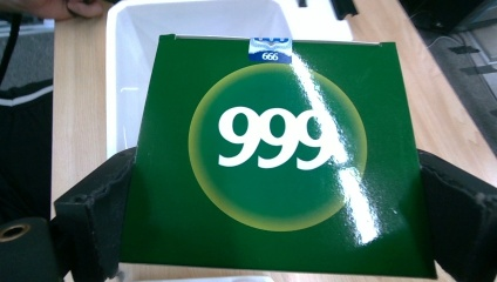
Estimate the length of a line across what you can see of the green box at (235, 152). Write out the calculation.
Physical size ≈ 9.1 cm
Endpoints: (137, 148), (417, 160)
Size in the image = √((417 - 137)² + (160 - 148)²) = 280 px
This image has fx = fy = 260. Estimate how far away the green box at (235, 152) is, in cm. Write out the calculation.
Depth = focal length · physical size / size in the image = 260 · 9.1 / 280 = 8.4 cm
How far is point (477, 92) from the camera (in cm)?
130.0
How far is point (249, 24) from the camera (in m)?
0.28
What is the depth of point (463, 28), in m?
1.35
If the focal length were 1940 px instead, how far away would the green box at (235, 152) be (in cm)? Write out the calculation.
Depth = focal length · physical size / size in the image = 1940 · 9.1 / 280 = 63.0 cm
